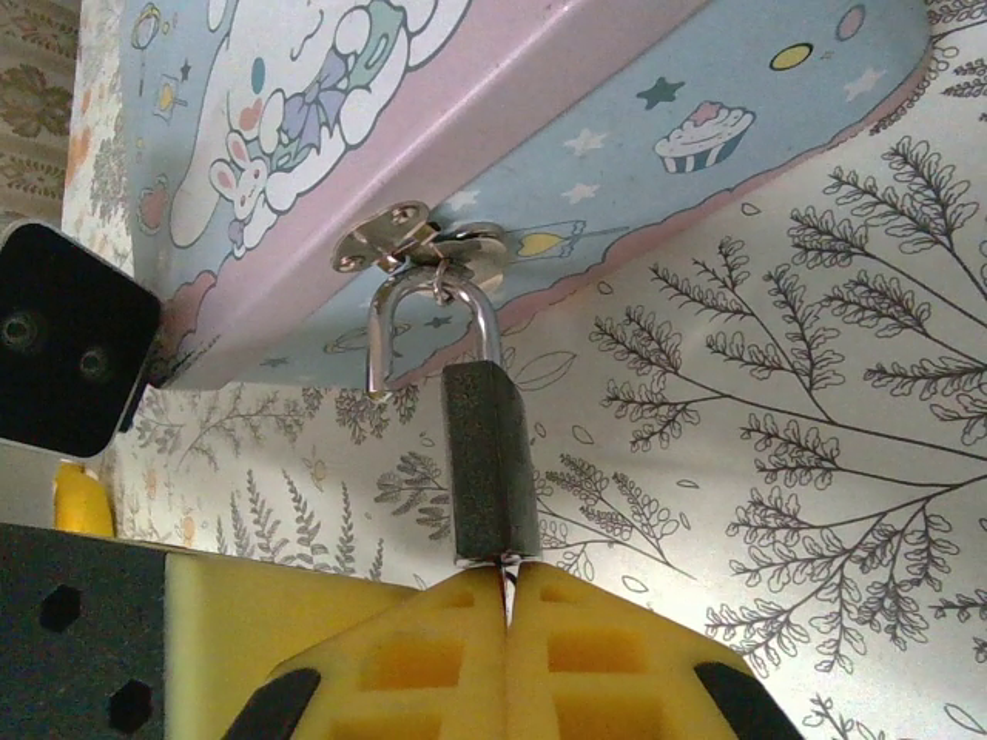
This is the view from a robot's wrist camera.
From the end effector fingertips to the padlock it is 2 centimeters.
